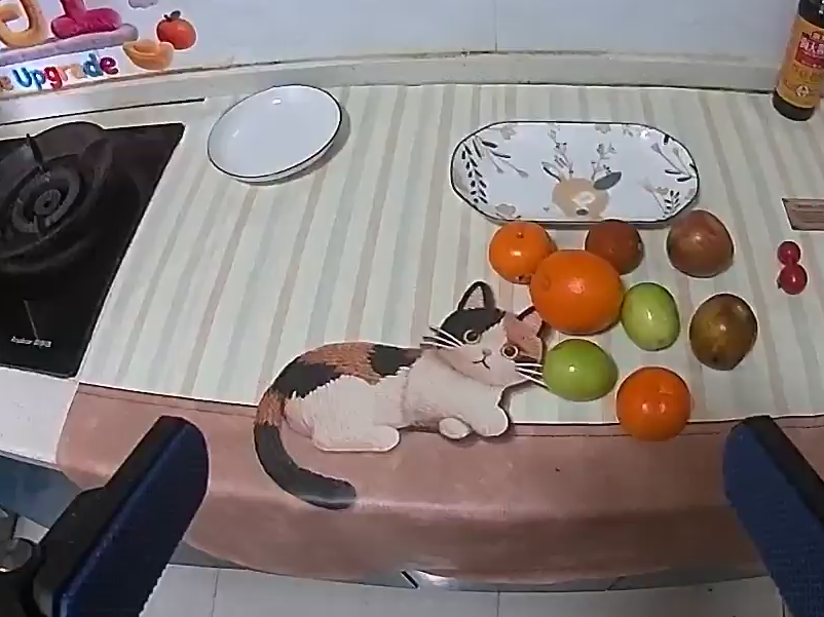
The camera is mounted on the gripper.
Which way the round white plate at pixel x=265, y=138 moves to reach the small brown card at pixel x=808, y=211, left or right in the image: right.
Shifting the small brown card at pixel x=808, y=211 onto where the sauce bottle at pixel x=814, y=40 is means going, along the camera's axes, 30 millimeters to the right, 211 millimeters up and 6 millimeters forward.
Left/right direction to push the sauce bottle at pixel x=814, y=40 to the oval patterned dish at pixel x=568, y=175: left.
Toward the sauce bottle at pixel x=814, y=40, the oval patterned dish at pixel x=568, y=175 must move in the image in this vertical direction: up.
